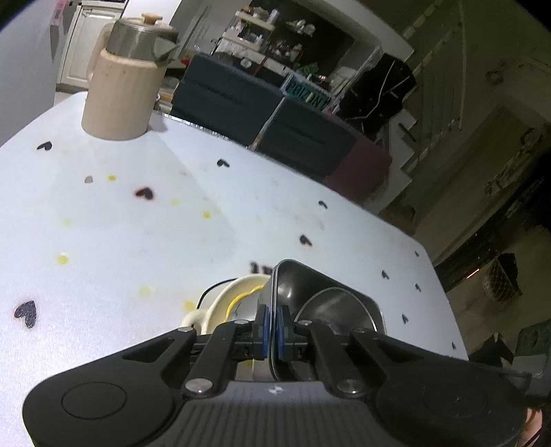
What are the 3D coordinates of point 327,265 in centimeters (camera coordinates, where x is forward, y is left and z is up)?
(43.9, -9.0, -2.2)

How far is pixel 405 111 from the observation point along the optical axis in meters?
1.692

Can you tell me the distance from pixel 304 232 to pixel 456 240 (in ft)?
8.414

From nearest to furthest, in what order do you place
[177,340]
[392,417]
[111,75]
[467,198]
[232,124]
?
[392,417] → [177,340] → [111,75] → [232,124] → [467,198]

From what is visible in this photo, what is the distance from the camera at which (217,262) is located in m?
0.317

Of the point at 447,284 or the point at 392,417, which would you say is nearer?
the point at 392,417

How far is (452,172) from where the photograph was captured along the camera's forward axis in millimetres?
2250

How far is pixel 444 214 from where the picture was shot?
2.419m

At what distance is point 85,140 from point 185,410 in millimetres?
451

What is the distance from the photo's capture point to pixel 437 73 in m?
1.372

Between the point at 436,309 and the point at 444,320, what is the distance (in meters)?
0.039

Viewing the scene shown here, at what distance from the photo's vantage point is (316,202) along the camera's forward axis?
56.6 centimetres

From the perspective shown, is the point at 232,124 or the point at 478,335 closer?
the point at 232,124

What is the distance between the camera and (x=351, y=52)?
163.0cm

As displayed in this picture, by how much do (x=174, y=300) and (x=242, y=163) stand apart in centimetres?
34.7

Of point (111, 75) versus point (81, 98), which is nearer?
point (111, 75)

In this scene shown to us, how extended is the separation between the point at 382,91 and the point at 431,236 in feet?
5.645

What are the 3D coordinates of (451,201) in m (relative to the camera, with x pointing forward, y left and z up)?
(2.354, -1.977, 0.581)

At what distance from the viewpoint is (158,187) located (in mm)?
338

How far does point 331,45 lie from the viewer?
1.611 m

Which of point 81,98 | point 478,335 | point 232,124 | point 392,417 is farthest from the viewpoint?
point 478,335

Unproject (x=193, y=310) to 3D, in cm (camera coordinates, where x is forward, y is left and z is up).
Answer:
(24.4, 8.1, -5.8)

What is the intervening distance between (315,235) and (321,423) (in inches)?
17.42
